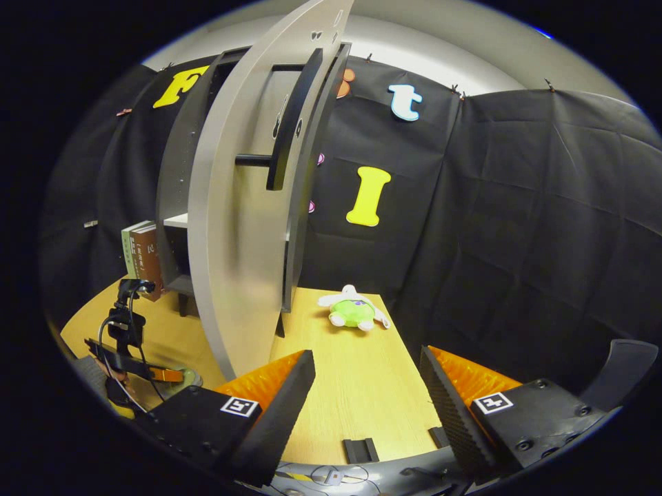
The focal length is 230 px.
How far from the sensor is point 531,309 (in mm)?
478

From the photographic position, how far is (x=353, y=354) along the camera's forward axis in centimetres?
53.9

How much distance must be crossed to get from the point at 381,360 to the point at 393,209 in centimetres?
74.0

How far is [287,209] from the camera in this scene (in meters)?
0.413

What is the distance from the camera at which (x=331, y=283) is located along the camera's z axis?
1.059 m

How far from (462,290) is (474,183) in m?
0.533

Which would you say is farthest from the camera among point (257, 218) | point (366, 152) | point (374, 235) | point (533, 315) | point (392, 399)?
point (374, 235)

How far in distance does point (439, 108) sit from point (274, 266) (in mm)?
1167

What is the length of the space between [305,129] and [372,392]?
0.668 metres

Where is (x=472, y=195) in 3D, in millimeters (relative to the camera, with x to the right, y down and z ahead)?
(596, -262, 778)

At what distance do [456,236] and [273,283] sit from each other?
815mm

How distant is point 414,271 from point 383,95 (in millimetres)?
1021

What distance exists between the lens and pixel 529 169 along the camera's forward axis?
51.2cm

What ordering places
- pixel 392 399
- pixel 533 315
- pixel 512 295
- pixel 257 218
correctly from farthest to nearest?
pixel 512 295 > pixel 533 315 > pixel 392 399 > pixel 257 218

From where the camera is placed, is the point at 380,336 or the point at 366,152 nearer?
the point at 380,336

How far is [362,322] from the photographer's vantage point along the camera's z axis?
609mm

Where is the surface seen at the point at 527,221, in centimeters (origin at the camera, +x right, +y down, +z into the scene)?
(67.2, -11.4, 53.2)

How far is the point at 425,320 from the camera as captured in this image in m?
0.976

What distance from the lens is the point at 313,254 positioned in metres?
0.986

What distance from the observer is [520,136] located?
523mm

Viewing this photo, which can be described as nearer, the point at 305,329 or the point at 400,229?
the point at 305,329

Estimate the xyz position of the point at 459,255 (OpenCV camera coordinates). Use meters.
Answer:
(0.548, 0.037, 0.829)
